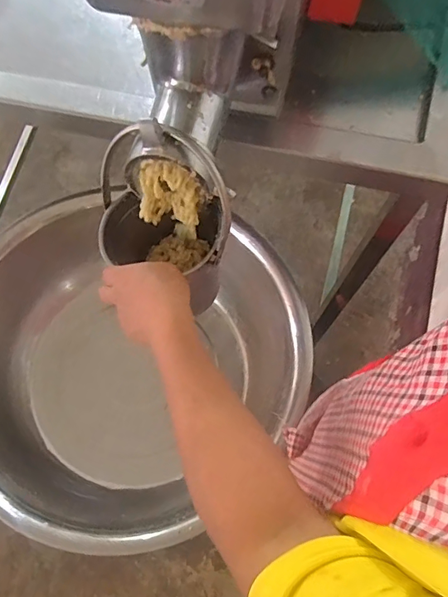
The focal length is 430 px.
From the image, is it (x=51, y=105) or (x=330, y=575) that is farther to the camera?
(x=51, y=105)

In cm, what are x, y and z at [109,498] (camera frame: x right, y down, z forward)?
(-20.5, 36.1, 70.7)

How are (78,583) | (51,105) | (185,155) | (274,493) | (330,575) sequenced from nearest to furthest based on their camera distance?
(330,575), (274,493), (185,155), (51,105), (78,583)

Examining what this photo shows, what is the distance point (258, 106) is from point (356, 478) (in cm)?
50.0

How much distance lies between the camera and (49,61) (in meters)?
0.724

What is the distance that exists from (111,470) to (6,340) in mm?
312

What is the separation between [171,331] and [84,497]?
509 millimetres

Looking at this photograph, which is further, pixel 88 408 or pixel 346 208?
pixel 346 208

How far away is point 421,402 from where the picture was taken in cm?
26.0

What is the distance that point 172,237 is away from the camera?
55.8 centimetres

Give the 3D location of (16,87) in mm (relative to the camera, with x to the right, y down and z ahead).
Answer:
(-291, -284, 637)

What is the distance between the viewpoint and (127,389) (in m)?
0.863

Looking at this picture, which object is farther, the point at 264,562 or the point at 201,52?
the point at 201,52

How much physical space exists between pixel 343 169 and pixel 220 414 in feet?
1.340

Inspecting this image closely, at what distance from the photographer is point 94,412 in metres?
0.822

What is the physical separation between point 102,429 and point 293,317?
1.404 feet

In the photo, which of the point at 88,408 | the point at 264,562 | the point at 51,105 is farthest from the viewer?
the point at 88,408

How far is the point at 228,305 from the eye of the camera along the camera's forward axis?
874 mm

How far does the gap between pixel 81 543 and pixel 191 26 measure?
0.615 m

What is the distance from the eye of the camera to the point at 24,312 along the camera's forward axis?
0.794 m

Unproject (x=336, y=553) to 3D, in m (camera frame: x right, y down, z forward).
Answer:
(0.063, 0.144, 0.225)

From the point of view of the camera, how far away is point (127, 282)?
0.422 metres

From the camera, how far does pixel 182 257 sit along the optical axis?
555 mm
